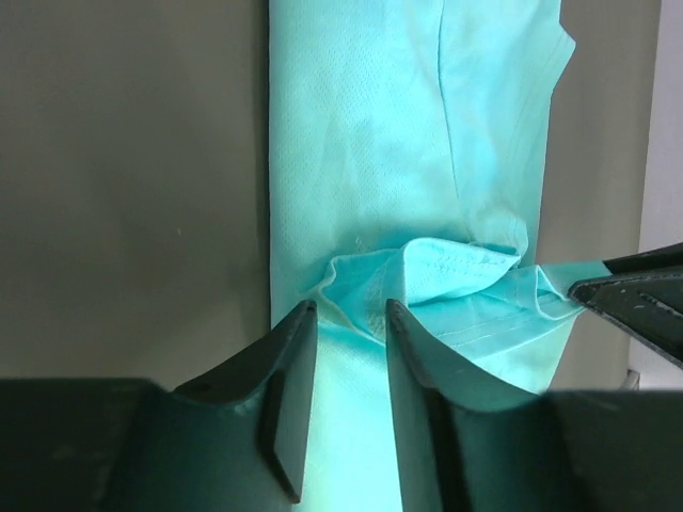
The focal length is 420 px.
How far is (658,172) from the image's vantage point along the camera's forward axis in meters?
0.515

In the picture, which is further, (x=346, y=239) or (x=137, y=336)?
(x=346, y=239)

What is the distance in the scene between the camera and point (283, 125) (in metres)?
0.151

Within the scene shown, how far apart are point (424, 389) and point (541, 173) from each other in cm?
26.3

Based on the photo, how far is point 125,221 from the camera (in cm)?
12.6

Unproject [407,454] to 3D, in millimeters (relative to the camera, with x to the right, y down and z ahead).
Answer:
(13, 43, 89)

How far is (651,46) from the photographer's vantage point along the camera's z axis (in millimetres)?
428

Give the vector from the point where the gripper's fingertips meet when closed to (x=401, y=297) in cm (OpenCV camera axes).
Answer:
(2.0, -0.3, 1.3)

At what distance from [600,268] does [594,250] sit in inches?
6.88

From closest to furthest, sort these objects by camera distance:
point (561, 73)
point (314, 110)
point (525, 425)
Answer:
point (525, 425) → point (314, 110) → point (561, 73)

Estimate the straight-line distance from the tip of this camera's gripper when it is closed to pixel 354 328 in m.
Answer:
0.017

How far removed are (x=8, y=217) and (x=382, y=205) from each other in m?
0.125

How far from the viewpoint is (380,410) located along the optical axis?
18.4 centimetres

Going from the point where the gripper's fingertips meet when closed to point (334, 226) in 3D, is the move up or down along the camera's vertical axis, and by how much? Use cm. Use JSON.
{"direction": "up", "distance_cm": 3.1}

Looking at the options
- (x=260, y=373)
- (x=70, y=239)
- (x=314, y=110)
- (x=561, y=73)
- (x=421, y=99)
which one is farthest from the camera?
(x=561, y=73)

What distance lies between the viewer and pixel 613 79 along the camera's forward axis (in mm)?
372

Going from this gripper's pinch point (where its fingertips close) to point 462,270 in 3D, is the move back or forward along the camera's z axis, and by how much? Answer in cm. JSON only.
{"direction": "forward", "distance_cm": 4.7}

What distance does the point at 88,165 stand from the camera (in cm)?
11.7

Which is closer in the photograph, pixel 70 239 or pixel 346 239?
pixel 70 239

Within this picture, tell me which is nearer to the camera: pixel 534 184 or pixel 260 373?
pixel 260 373

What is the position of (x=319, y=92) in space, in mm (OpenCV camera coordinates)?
(-10, -61, 154)

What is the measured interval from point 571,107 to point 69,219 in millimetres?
344

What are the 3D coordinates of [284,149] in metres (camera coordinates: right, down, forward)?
(-0.023, -0.039, 0.153)

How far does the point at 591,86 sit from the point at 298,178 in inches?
12.15

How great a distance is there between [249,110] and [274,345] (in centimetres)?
8.8

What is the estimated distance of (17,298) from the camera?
0.366 feet

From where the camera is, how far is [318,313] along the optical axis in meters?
0.162
